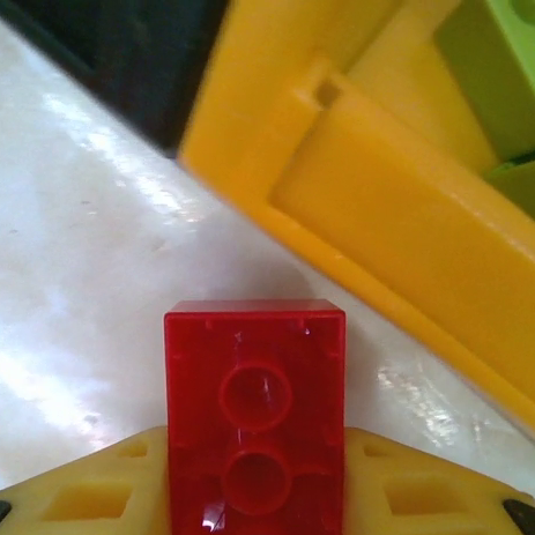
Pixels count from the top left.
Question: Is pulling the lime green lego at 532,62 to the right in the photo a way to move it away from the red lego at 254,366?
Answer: yes

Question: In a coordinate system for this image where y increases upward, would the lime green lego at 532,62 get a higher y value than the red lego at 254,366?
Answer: yes

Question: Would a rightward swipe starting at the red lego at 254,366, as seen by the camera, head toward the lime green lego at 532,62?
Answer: yes

